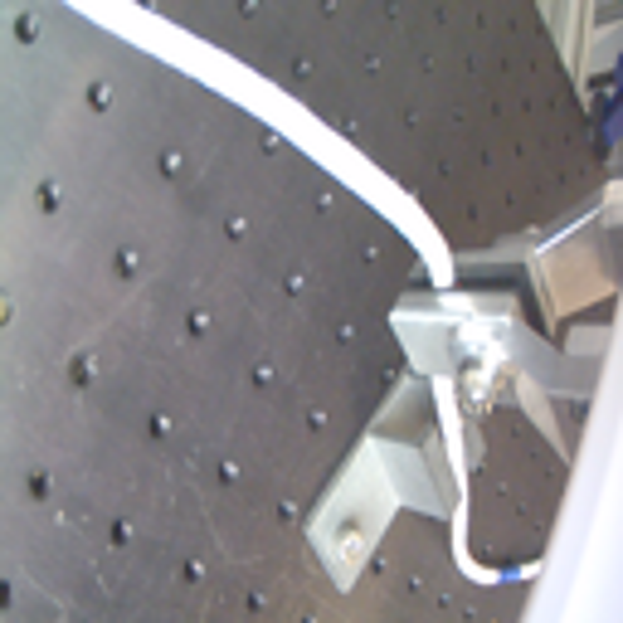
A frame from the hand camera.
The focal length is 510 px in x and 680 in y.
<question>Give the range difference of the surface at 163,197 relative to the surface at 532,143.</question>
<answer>approx. -0.128 metres</answer>
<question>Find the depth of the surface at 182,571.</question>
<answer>approx. 0.139 metres</answer>
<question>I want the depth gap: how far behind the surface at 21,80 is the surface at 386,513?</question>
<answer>approx. 0.074 metres</answer>
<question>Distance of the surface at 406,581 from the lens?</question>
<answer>approx. 0.197 metres</answer>
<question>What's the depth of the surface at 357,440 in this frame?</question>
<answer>approx. 0.181 metres</answer>
